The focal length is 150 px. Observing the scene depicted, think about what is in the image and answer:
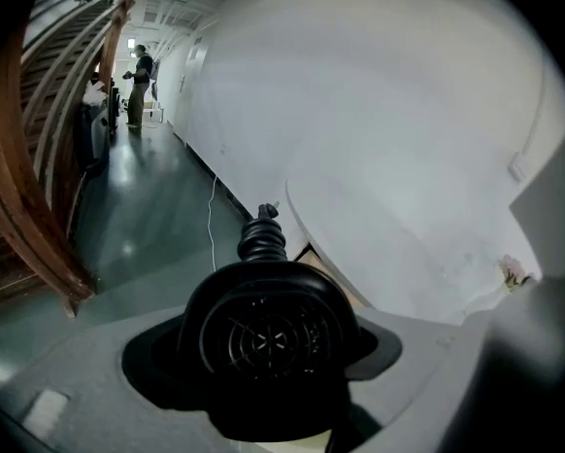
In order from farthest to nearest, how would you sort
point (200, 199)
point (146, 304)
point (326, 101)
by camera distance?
point (200, 199), point (326, 101), point (146, 304)

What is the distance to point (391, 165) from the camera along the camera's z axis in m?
0.55

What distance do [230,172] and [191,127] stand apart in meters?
1.36

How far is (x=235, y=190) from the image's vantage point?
130.6cm

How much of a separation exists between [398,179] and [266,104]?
0.97 metres

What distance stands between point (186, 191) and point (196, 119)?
1254 millimetres

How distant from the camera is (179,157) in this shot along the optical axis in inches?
64.51

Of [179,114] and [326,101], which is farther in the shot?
[179,114]

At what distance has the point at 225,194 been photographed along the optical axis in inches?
54.75

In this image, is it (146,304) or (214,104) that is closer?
(146,304)

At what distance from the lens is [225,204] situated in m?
1.28

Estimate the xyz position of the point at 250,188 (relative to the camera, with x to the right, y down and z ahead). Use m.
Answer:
(-0.258, -0.318, 1.166)

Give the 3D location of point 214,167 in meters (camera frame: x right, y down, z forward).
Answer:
(-0.758, -0.667, 1.476)

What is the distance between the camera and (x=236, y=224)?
1.16 m

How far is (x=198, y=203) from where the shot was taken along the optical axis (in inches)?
46.19

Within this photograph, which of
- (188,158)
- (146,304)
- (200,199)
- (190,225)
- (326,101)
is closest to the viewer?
(146,304)

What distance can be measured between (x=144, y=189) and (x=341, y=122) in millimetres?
1658

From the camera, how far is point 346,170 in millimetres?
692

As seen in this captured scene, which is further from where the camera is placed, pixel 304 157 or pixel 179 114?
pixel 179 114

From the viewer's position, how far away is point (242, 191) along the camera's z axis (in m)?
1.24

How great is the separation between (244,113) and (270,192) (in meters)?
0.74

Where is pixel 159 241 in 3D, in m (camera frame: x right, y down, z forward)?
(-0.816, 0.096, 0.785)

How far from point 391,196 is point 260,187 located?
2.789ft
